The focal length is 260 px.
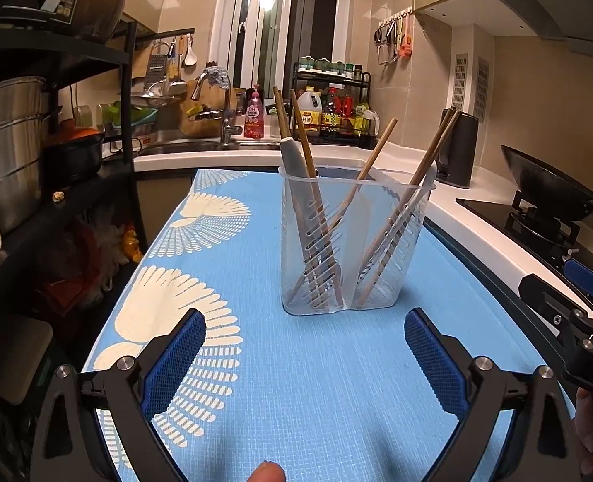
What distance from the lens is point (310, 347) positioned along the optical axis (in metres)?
0.237

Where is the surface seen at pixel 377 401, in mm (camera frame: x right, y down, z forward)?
(69, 139, 180)

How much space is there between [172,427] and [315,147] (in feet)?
3.546

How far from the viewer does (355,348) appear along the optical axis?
235mm

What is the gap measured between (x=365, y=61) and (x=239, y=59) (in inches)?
28.51

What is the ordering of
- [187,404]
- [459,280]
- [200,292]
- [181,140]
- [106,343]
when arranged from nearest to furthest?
[187,404], [106,343], [200,292], [459,280], [181,140]

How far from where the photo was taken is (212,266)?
1.106ft

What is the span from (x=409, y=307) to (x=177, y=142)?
4.265 ft

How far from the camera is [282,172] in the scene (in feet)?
0.690

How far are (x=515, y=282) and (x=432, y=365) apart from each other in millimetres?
349

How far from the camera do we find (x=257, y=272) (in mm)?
336

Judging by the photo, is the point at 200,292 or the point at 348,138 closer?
the point at 200,292

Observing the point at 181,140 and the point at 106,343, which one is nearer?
the point at 106,343

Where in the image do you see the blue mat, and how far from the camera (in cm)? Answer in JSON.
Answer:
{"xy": [305, 382], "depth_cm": 20.1}

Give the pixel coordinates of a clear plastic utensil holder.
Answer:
(353, 250)

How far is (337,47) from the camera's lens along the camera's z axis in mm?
1156

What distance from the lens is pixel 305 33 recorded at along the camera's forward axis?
110.7 centimetres

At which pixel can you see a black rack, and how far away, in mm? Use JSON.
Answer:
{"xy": [127, 100], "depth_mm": 587}

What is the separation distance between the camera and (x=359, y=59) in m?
1.149

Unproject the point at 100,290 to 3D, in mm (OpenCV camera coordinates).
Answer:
(-618, 156, 616)
